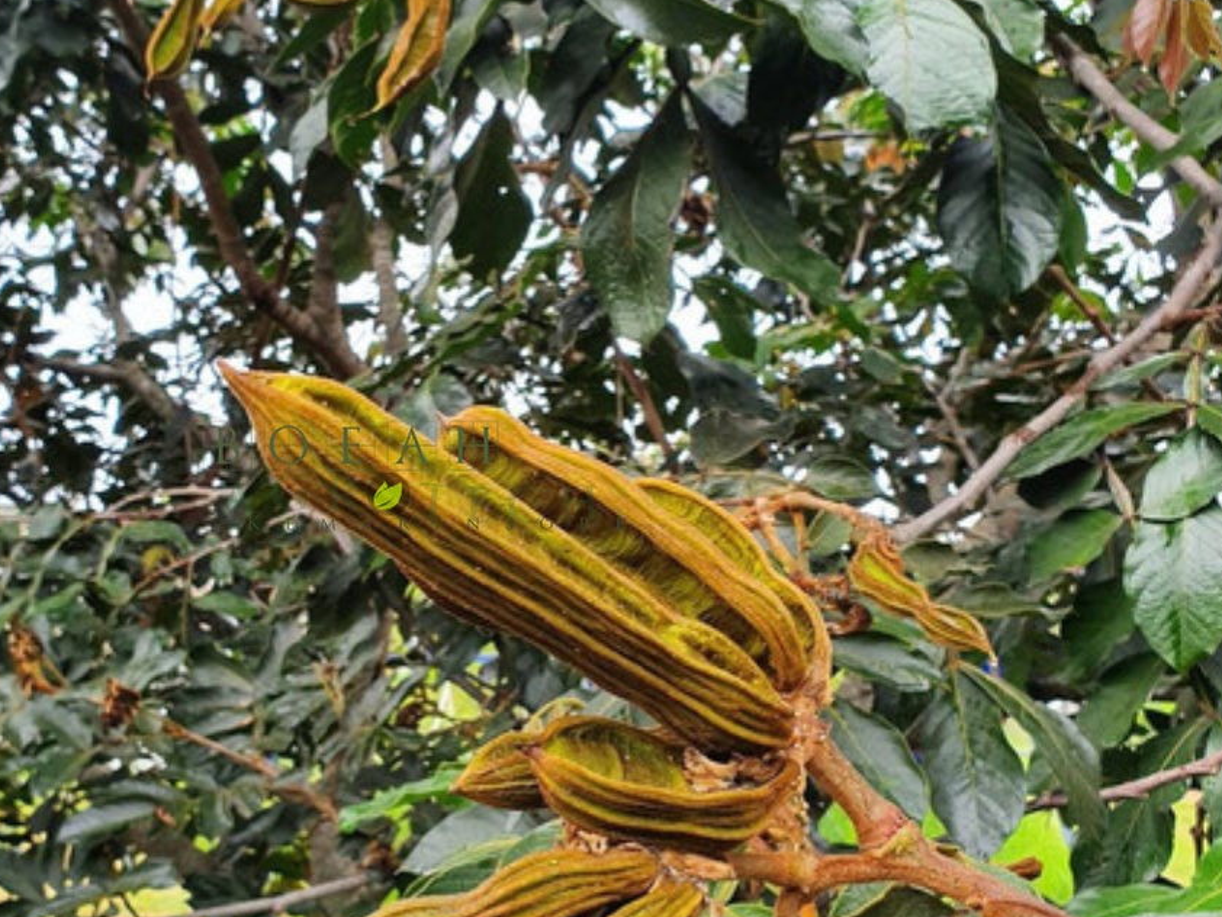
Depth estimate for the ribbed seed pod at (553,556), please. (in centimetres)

I'd say 51.6 cm.

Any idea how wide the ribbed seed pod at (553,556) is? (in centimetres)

Just about 4.0 cm.

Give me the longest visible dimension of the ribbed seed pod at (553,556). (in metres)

Probably 0.145 m.

